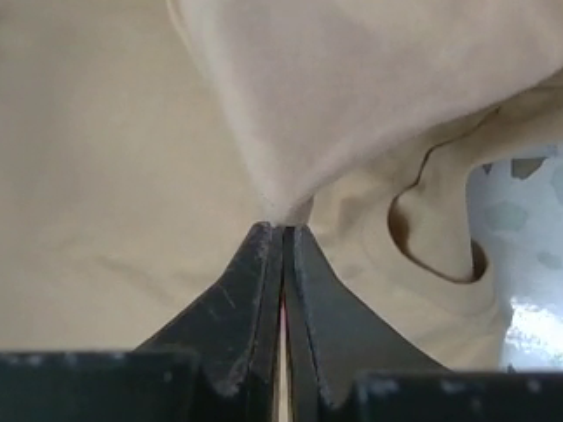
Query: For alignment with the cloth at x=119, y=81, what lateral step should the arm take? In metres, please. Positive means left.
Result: 0.11
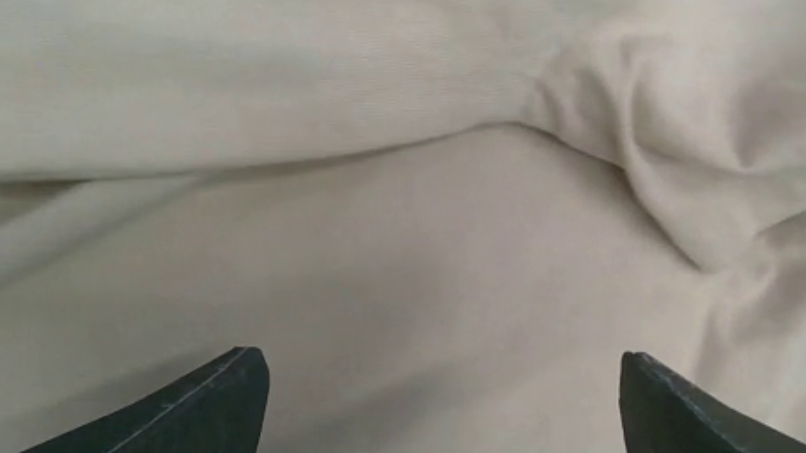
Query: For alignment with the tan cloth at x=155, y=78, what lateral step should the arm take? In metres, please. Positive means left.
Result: 0.06
